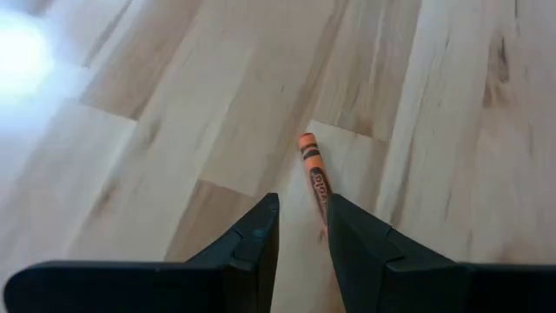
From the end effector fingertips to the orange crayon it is 33 millimeters.
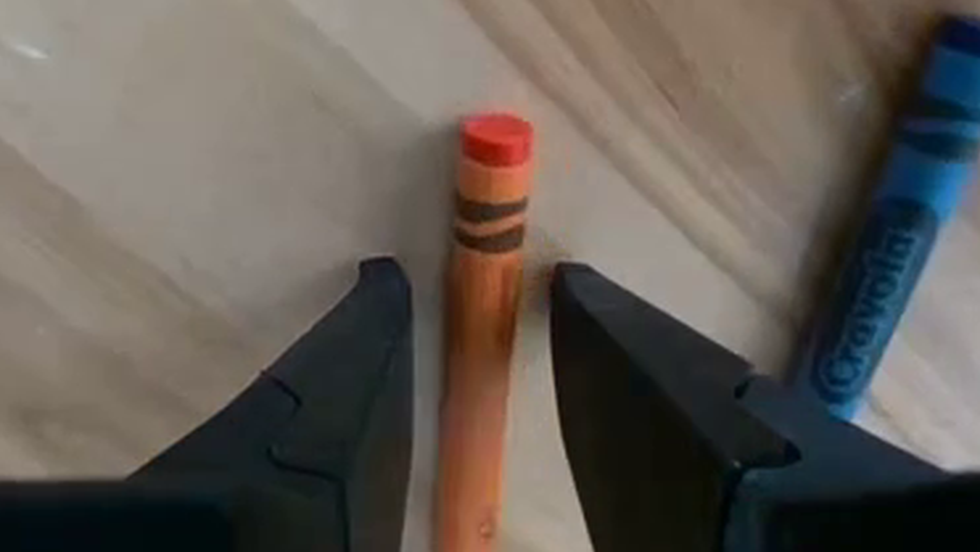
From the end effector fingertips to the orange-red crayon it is 21 millimeters.
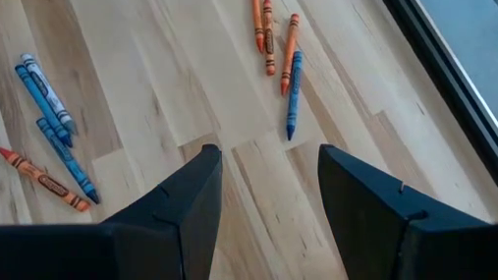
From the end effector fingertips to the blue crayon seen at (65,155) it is 236 millimeters.
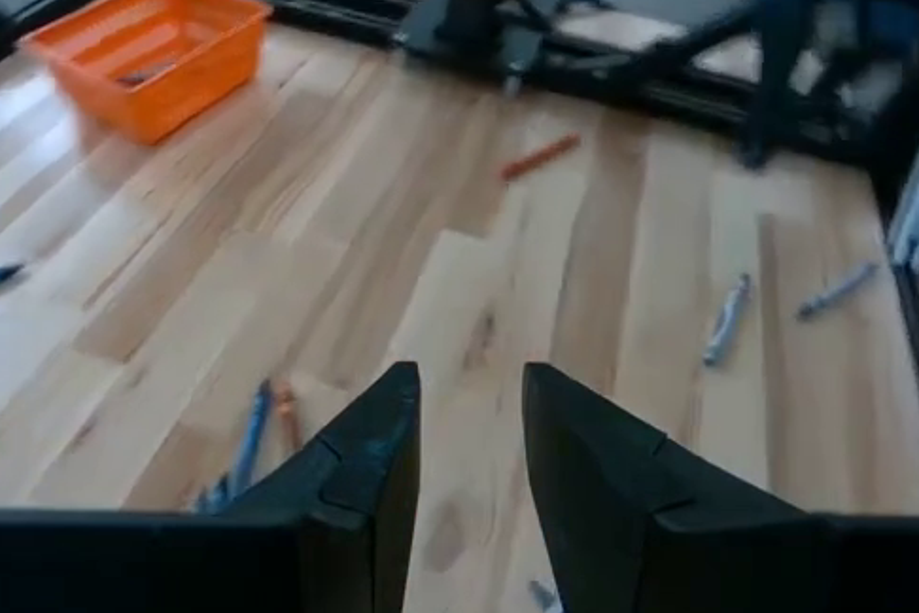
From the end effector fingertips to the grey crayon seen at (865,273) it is 449 millimeters.
